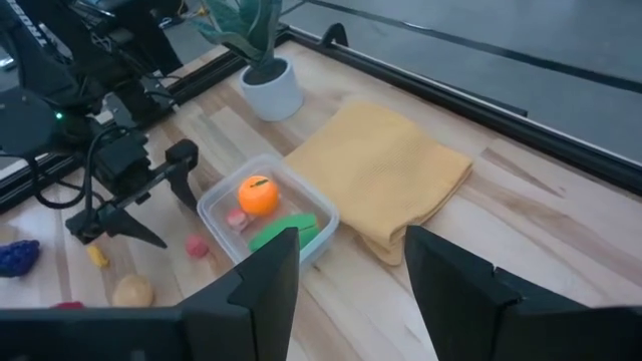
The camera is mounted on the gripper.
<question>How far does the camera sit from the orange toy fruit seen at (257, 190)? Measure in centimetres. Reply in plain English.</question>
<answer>From where the picture was taken, the orange toy fruit seen at (257, 190) is about 42 cm away.</answer>
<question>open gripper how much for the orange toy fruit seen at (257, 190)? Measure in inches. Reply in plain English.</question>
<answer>Side to side, the width of the orange toy fruit seen at (257, 190) is about 2 in.</answer>
